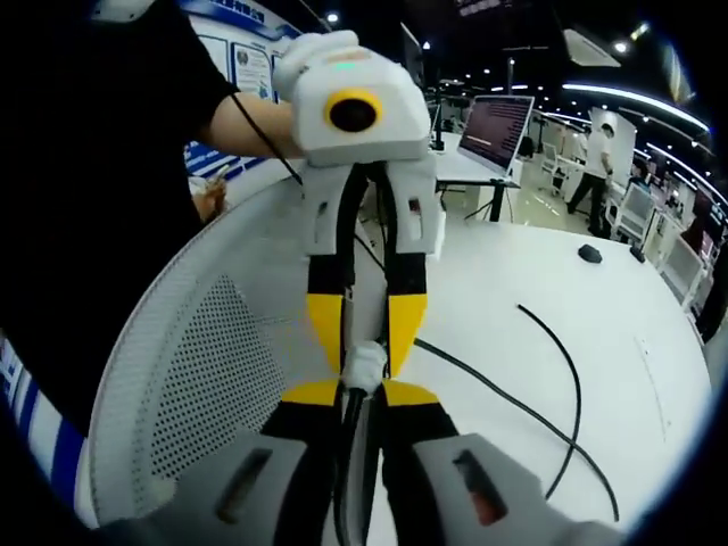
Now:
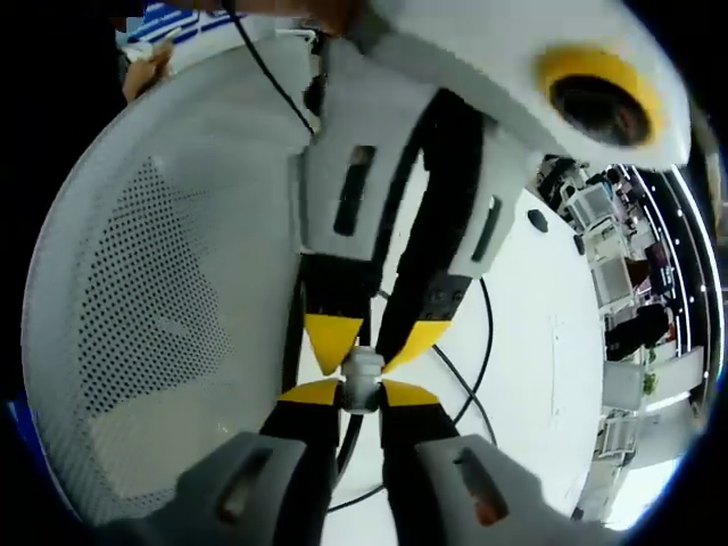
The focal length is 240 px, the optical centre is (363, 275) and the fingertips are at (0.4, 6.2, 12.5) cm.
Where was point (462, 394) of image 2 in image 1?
[562, 446]
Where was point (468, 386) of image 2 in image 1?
[566, 436]
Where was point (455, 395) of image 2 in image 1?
[553, 449]
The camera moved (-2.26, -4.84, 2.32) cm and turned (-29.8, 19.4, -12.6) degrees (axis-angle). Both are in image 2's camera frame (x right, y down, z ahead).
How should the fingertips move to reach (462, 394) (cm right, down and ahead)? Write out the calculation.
In image 1: (562, 446)
Lens distortion: too large to triangulate
Depth: about 30.3 cm
Right of the camera: about 14.7 cm
Down from the camera: about 17.6 cm
From the fingertips = (right, down, depth) - fingertips = (14.7, 17.6, 30.3) - (0.4, 6.2, 12.5) = (14.3, 11.4, 17.8) cm
Would the fingertips close on that exact spot? no
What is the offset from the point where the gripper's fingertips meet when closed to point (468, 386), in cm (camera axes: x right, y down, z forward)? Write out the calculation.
In image 1: (566, 436)
Lens distortion: too large to triangulate
Depth: about 30.8 cm
Right of the camera: about 15.7 cm
Down from the camera: about 16.6 cm
From the fingertips = (right, down, depth) - fingertips = (15.7, 16.6, 30.8) - (0.4, 6.2, 12.5) = (15.3, 10.4, 18.3) cm
Would the fingertips close on that exact spot? no
